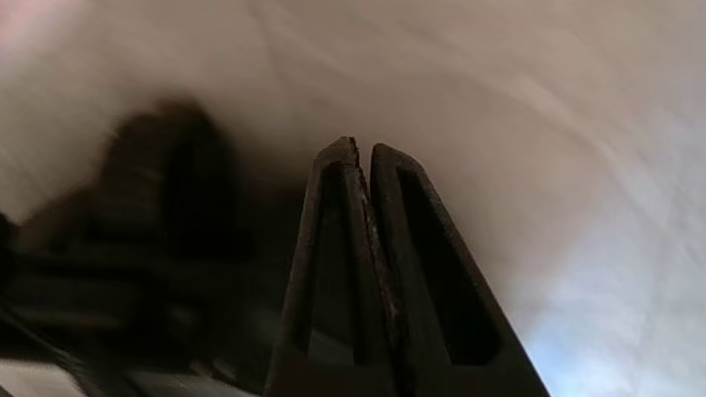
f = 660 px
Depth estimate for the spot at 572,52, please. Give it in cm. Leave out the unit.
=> 45.4
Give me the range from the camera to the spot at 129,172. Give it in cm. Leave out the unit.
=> 46.0
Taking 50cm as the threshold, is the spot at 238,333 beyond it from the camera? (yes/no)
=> No
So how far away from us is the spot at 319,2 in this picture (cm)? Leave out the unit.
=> 45.0
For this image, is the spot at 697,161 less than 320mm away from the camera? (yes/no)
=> No
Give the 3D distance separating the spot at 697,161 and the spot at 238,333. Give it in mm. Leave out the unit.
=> 372
